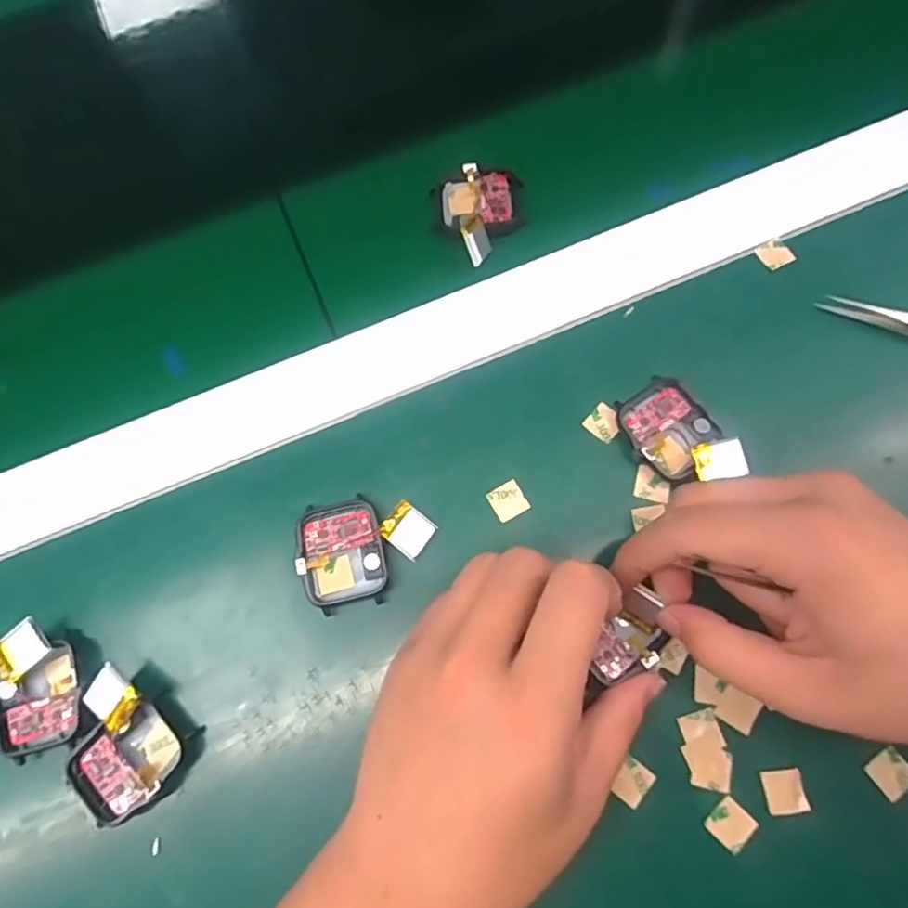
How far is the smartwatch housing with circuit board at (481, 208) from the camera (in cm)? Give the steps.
Opposite edges: (448, 233), (513, 172)
Real size ~ 4.6 cm
Apparent size = sqrt((513 - 448)**2 + (233 - 172)**2) = 89 px
Focal length ~ 630 px
Distance = focal length * real size / apparent size = 630 * 4.6 / 89 = 32.6 cm
